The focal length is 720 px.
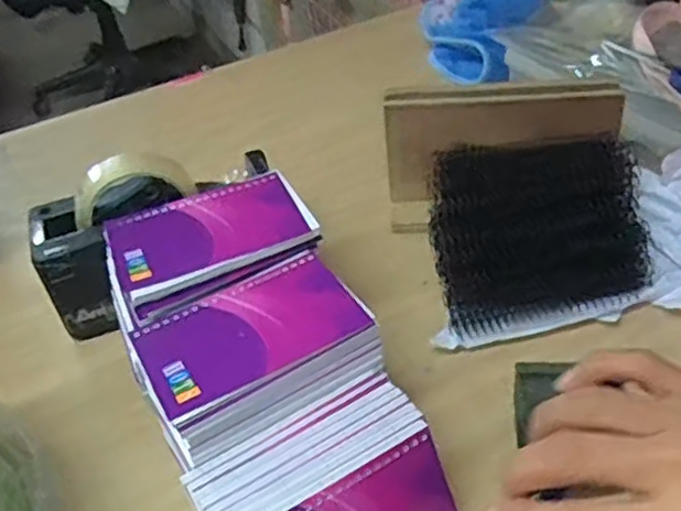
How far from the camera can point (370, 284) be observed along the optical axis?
0.614 m

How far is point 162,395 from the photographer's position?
40.0 centimetres

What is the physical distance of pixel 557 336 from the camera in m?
0.550

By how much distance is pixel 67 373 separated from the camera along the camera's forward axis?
0.597 meters

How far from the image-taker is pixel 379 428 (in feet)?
1.361

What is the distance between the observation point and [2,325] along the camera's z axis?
0.637m

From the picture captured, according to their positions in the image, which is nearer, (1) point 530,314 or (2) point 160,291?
(2) point 160,291

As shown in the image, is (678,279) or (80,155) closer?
(678,279)

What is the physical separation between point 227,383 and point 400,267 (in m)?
0.256

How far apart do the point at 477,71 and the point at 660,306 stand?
40.3 centimetres

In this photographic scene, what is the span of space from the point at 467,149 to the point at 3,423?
412mm

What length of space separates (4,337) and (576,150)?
51.3 cm

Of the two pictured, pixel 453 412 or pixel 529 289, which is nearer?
pixel 453 412

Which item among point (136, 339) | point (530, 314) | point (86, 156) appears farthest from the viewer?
point (86, 156)

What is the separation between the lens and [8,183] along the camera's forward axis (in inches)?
31.14

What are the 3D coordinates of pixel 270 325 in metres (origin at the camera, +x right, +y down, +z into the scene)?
(-0.042, 0.042, 0.434)

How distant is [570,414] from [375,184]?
1.560 ft

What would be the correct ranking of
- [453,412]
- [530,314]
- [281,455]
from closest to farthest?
[281,455] < [453,412] < [530,314]

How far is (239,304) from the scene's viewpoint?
0.450 m

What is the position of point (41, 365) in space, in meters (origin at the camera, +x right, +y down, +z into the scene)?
(-0.249, 0.091, 0.602)

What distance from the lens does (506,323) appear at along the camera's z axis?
56.5cm

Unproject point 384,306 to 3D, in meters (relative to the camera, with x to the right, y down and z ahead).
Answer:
(0.035, 0.041, 0.585)

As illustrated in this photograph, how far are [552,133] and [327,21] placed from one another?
5.217 ft
